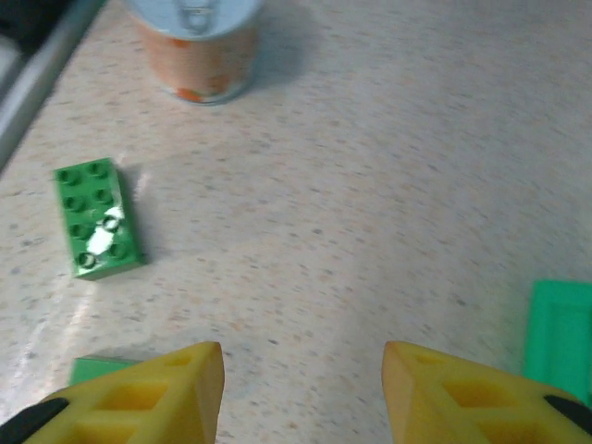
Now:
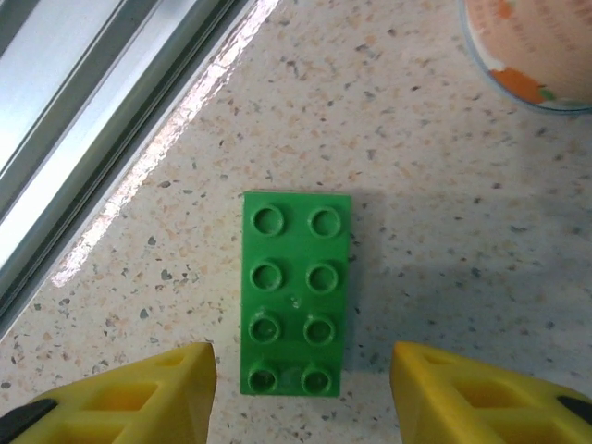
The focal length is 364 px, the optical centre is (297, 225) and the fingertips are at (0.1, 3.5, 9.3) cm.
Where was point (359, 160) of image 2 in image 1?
[124, 151]
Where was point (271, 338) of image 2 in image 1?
[82, 232]
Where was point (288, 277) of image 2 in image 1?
[86, 203]
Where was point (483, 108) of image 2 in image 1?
[180, 111]
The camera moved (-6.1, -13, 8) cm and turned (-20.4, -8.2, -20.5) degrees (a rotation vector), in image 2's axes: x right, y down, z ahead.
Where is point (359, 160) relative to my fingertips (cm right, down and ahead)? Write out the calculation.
Same point in image 1: (124, 151)
Lens distortion: small
Without the rotation = (124, 151) rotated by (20.4, 8.2, 20.5) degrees = (224, -48)
Disparity in y = -48 - 160 = -208 px
Pixels from centre = -48 - 225 = -273 px
Depth = (focal length * move down - pixels from centre * move ahead) / disparity = (364 * (-13) - (-273) * 8) / (-208) = (-4732 - (-2184)) / (-208) = -2548 / (-208) = 12.2 cm
Right of the camera = (x - centre x) * depth / focal length = (359 - 297) * 12.2 / 364 = 2.1 cm
Down from the camera = (y - centre y) * depth / focal length = (160 - 225) * 12.2 / 364 = -2.2 cm
From the fingertips = (right, down, depth) - fingertips = (2.1, -2.2, 12.2) - (0.1, 3.5, 9.3) = (2.0, -5.7, 2.9) cm
Would closing now pinch that exact spot? no
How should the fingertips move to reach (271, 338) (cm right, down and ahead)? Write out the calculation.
Same point in image 1: (82, 232)
Lens distortion: small
Without the rotation = (82, 232) rotated by (20.4, 8.2, 20.5) degrees = (165, 34)
Disparity in y = 34 - 338 = -304 px
Pixels from centre = 34 - 225 = -191 px
Depth = (focal length * move down - pixels from centre * move ahead) / disparity = (364 * (-13) - (-191) * 8) / (-304) = (-4732 - (-1528)) / (-304) = -3204 / (-304) = 10.5 cm
Right of the camera = (x - centre x) * depth / focal length = (271 - 297) * 10.5 / 364 = -0.8 cm
Down from the camera = (y - centre y) * depth / focal length = (338 - 225) * 10.5 / 364 = 3.3 cm
From the fingertips = (right, down, depth) - fingertips = (-0.8, 3.3, 10.5) - (0.1, 3.5, 9.3) = (-0.9, -0.2, 1.2) cm
Would closing now pinch that exact spot? maybe
